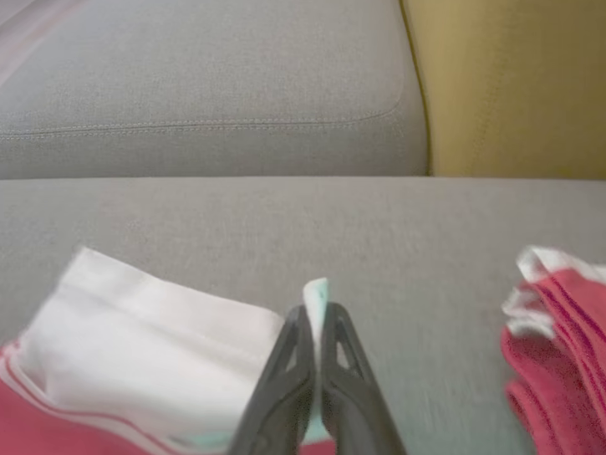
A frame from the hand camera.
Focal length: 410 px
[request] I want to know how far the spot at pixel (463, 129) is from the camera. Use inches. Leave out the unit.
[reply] 16.9
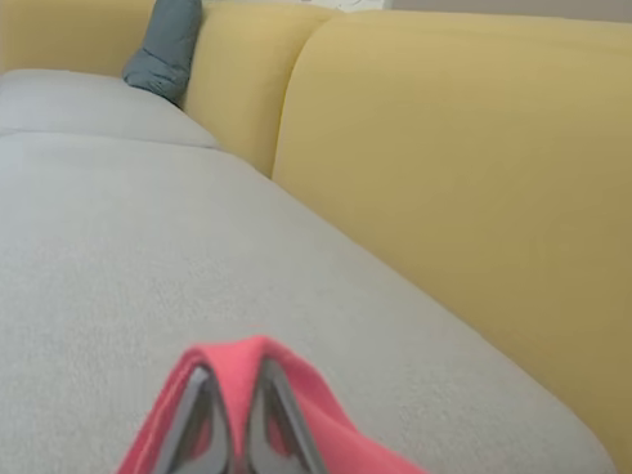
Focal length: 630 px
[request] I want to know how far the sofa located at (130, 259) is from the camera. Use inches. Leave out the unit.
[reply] 25.4
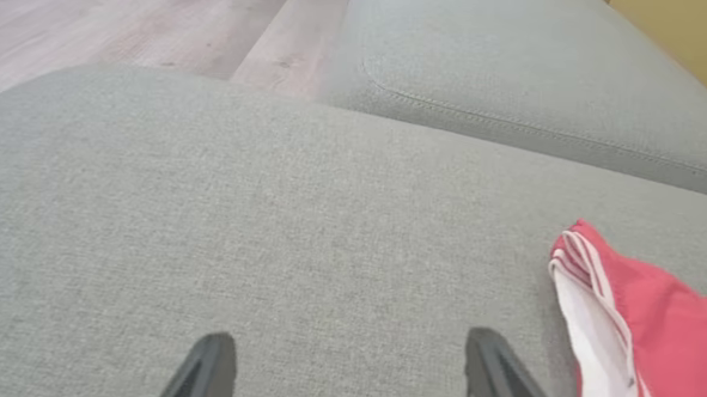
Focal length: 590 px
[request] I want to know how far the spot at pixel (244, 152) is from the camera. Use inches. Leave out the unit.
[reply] 14.5
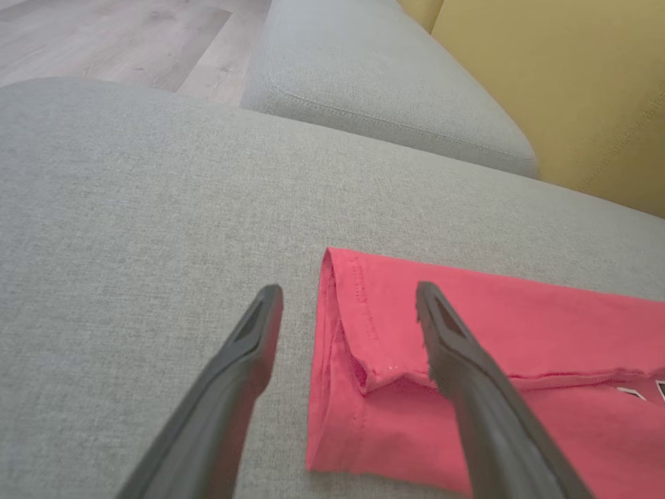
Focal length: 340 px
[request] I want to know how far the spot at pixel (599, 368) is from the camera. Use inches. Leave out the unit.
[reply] 7.7
